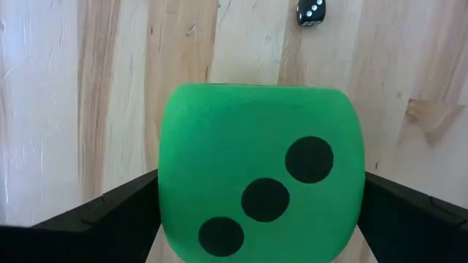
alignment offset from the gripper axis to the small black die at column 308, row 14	right 3.1 cm, up 7.4 cm
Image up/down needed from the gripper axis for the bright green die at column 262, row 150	up
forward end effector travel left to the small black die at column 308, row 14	5.5 cm
